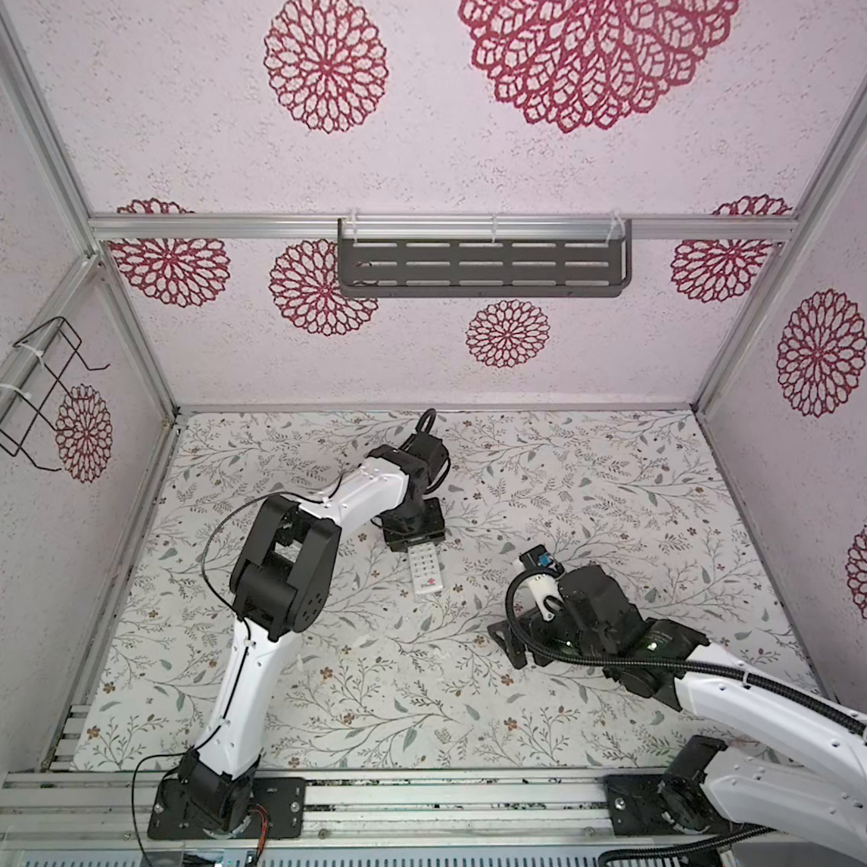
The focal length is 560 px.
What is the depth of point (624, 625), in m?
0.638
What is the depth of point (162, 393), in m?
1.215
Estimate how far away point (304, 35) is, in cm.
75.8
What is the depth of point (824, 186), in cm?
88.4
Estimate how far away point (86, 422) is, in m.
0.983
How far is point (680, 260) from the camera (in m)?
1.022
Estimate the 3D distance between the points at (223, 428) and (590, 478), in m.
0.770
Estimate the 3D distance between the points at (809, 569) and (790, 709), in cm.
58.3
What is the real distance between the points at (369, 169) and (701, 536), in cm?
86.0
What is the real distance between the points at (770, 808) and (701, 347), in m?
0.879
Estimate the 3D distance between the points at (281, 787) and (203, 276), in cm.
85.3
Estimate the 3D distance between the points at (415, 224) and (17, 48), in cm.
58.8
